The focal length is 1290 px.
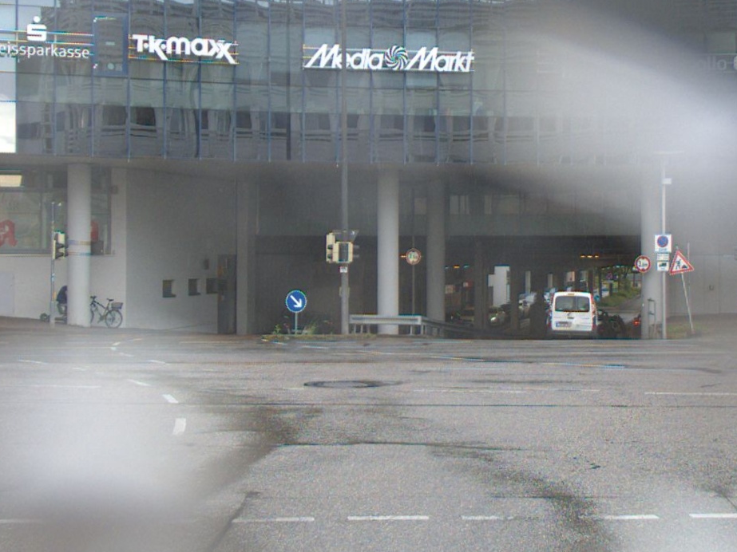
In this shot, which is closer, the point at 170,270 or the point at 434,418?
the point at 434,418

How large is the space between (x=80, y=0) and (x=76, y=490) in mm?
35452

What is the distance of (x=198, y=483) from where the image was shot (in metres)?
9.57

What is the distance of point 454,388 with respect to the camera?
17075 millimetres

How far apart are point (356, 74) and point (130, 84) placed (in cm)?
789

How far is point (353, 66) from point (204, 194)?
12.4 meters

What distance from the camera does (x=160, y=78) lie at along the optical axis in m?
45.3

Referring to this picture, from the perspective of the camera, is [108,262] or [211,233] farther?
[211,233]

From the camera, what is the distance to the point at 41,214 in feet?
168

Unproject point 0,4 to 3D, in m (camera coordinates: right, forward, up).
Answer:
(-11.83, 41.39, 8.33)

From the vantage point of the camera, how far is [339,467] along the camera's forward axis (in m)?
10.0

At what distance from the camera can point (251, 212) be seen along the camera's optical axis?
58.4 metres

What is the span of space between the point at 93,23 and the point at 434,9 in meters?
11.9

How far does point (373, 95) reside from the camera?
4520 cm

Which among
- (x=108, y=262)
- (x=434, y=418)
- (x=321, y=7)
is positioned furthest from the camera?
(x=108, y=262)

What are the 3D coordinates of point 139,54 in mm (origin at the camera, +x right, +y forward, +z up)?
(-7638, 42943, 7051)

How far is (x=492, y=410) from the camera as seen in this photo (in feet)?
46.8

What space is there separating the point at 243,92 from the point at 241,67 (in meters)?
0.85

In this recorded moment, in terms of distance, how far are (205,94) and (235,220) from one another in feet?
48.1

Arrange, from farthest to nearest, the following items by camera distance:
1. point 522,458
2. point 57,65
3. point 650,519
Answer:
point 57,65, point 522,458, point 650,519

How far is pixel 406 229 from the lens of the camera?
57.2 metres

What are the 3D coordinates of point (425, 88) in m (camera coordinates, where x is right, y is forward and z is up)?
(2.05, 45.56, 6.35)

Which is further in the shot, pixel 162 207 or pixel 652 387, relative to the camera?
pixel 162 207
